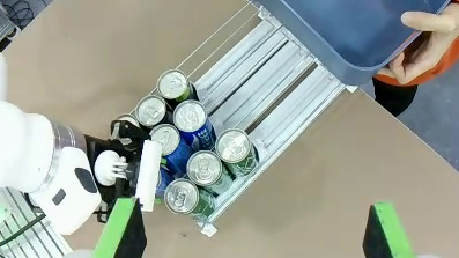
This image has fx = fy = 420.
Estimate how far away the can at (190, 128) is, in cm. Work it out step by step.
True span ≈ 4.3 cm
Edge pixels: (181, 133), (207, 120)
Apparent span = √((207 − 181)² + (133 − 120)²) = 29 px
Depth = focal length × true span ÷ apparent span = 420 × 4.3 ÷ 29 = 62.3 cm
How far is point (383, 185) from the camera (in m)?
0.684
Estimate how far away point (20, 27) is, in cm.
200.3
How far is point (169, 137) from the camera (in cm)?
61.1
